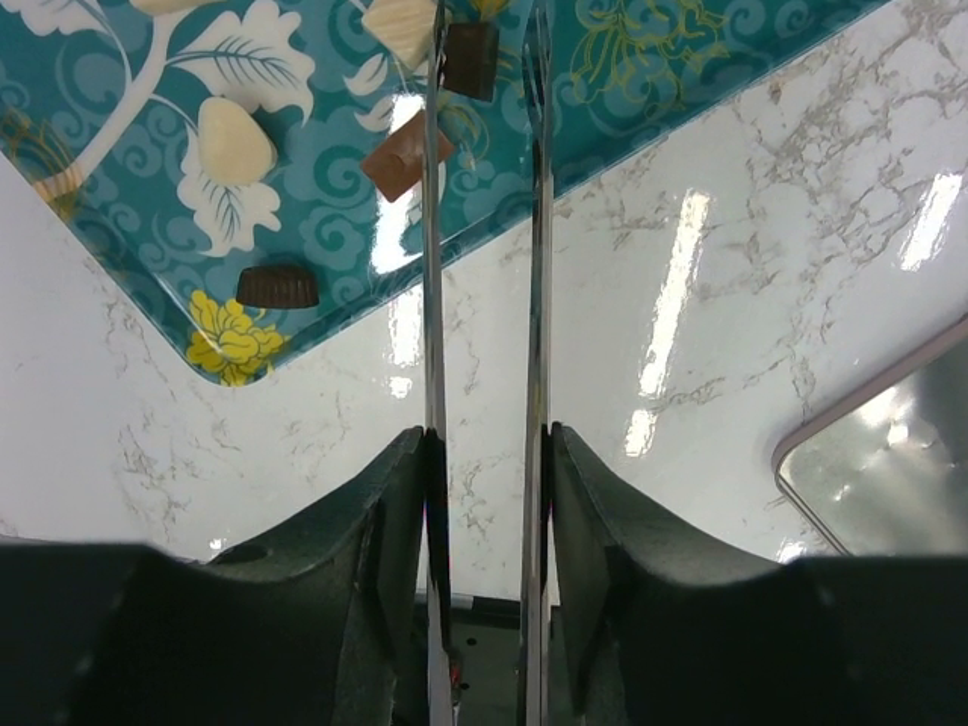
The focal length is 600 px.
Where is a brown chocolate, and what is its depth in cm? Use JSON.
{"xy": [269, 286], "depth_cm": 26.1}
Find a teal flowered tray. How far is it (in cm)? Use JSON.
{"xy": [106, 83], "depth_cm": 24.8}
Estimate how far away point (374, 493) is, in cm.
9.7
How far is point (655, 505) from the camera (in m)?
0.094
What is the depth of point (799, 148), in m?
0.255
